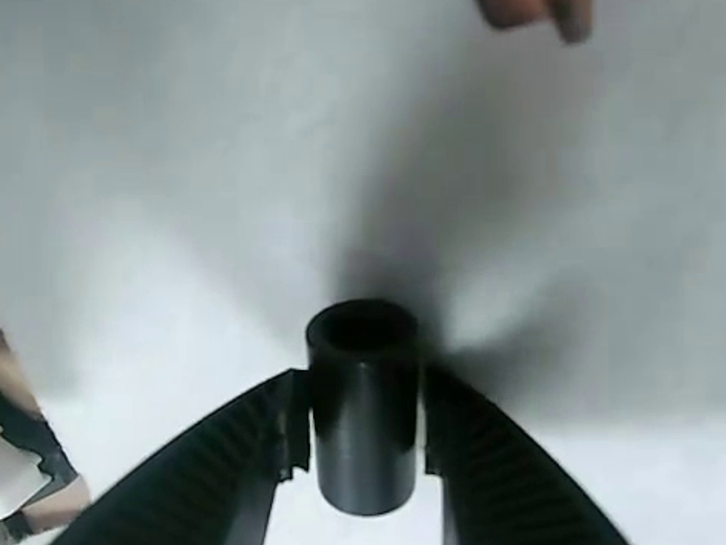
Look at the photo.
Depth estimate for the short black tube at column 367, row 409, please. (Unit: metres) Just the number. 0.120
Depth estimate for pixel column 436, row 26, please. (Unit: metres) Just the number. 0.103
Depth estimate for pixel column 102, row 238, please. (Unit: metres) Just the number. 0.160
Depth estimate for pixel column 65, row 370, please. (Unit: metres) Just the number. 0.194
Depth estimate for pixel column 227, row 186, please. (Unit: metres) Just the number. 0.135
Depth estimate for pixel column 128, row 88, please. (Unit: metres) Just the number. 0.134
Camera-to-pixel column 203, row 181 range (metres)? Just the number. 0.138
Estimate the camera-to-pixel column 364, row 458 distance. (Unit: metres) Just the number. 0.126
